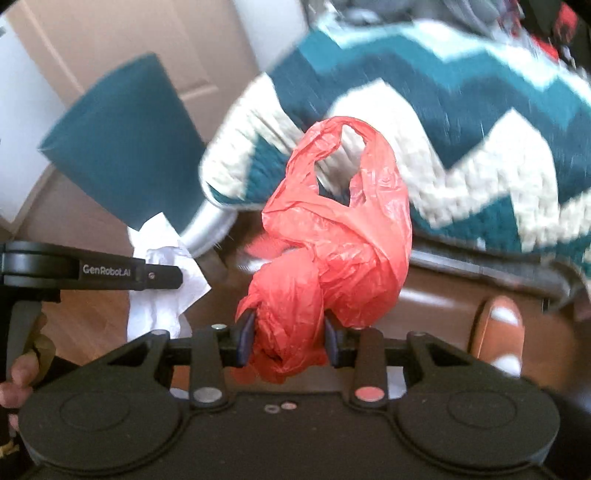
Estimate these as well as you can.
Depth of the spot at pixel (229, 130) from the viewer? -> The distance from the camera to the spot at pixel (229, 130) is 31.9 centimetres.
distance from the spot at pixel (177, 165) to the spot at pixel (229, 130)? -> In the real scene, the spot at pixel (177, 165) and the spot at pixel (229, 130) are separated by 14.9 centimetres, point to point.
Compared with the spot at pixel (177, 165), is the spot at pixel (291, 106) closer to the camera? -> Yes
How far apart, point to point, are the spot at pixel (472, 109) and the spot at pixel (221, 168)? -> A string stretched from the spot at pixel (472, 109) to the spot at pixel (221, 168) would measure 32.1 centimetres.
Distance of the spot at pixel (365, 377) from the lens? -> Relative to the camera, the spot at pixel (365, 377) sits at a depth of 6.4 centimetres.
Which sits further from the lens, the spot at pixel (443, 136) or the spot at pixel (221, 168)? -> Between the spot at pixel (221, 168) and the spot at pixel (443, 136), the object deeper in the scene is the spot at pixel (221, 168).
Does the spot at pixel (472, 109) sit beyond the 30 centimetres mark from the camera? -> No
